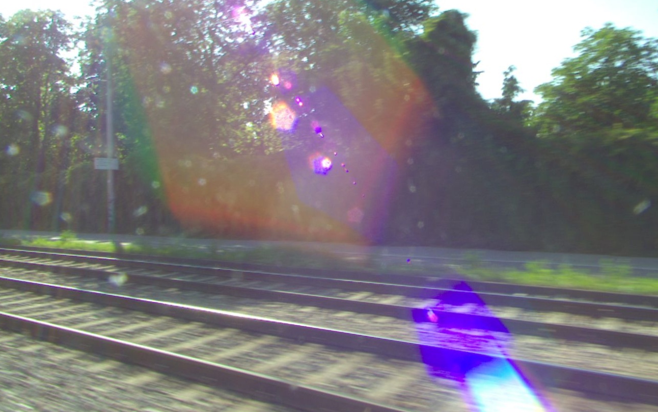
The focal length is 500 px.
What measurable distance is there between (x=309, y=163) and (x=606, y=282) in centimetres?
1131

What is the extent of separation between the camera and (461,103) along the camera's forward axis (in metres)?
14.7

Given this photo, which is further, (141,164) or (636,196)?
(141,164)

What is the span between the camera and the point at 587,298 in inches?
288

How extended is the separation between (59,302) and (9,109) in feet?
110

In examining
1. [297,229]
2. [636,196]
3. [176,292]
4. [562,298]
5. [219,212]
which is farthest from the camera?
[219,212]

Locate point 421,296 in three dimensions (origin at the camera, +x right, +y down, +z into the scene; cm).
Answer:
(154, 143, 815)

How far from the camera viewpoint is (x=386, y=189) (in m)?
15.5

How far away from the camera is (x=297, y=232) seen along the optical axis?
18.0m

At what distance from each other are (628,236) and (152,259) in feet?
39.8

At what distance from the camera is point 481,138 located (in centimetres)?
1377

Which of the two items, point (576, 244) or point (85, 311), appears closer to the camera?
point (85, 311)

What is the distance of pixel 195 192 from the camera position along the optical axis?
68.6 ft

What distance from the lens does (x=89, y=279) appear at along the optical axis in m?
11.1

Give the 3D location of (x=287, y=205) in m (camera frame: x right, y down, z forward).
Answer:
(-1.44, -0.03, 17.97)

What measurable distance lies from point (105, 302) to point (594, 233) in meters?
10.9

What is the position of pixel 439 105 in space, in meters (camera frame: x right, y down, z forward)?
(3.21, -2.78, 14.22)

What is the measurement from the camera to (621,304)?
7.01 meters

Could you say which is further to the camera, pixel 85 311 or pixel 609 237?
pixel 609 237

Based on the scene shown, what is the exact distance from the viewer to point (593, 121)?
63.9 feet

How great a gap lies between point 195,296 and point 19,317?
2500mm

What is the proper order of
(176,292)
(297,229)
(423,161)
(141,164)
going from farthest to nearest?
1. (141,164)
2. (297,229)
3. (423,161)
4. (176,292)

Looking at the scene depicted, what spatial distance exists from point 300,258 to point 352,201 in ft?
17.7
